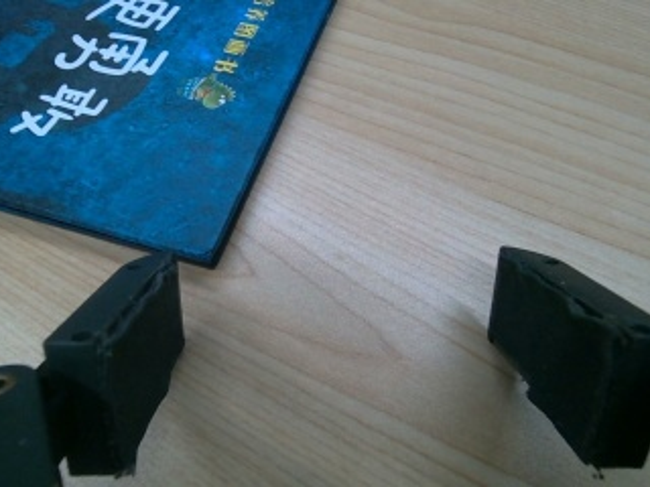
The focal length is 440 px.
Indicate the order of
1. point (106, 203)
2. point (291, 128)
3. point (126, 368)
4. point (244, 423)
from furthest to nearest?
point (291, 128)
point (106, 203)
point (244, 423)
point (126, 368)

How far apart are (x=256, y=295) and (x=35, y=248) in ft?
0.202

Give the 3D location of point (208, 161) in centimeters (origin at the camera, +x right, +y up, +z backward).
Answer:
(-3.3, 2.3, -12.4)

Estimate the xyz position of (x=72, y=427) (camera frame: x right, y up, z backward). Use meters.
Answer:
(-0.035, -0.025, -0.058)

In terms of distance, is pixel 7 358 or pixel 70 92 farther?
pixel 70 92

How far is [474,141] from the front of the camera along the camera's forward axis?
5.52 inches

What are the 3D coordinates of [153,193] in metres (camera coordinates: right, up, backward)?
(-0.047, 0.014, -0.119)

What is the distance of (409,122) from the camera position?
0.468ft

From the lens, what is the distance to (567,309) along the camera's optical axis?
0.071 m

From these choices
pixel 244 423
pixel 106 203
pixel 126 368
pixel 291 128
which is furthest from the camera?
pixel 291 128

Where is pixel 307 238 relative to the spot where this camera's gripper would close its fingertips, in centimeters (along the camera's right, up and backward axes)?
(-0.7, 0.8, -0.7)

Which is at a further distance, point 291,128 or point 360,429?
point 291,128

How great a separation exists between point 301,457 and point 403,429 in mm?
23

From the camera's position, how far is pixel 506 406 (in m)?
0.102

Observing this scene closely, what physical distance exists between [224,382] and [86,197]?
2.51 inches

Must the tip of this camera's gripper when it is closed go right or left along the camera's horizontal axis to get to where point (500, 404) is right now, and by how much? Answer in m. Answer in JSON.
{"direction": "right", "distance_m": 0.037}

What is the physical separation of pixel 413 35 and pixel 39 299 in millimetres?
149

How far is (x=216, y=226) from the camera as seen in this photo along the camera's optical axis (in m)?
0.115

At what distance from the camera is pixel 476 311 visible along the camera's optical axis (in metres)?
0.113

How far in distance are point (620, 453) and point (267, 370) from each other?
0.067 meters

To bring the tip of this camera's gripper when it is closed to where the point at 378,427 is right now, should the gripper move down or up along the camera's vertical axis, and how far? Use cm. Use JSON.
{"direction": "down", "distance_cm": 3.4}

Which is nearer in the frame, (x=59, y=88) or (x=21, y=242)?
(x=21, y=242)

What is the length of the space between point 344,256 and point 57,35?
0.409ft

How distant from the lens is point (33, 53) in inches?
5.53

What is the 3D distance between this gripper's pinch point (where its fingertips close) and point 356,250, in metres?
0.010

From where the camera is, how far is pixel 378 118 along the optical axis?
14.3cm

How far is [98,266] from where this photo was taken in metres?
0.112
